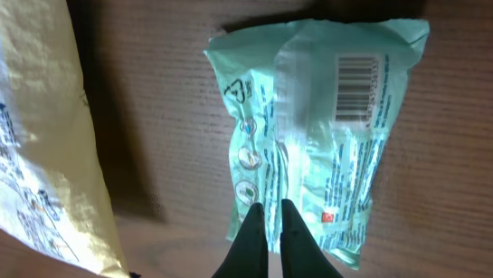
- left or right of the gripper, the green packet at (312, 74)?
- Right
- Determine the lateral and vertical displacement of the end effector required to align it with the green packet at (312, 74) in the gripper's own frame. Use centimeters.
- 1.7 cm right; 4.2 cm up
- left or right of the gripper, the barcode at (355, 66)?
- Right
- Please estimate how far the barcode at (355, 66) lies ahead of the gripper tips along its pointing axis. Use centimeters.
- 2.8 cm
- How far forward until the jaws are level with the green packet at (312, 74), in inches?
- 1.1 in
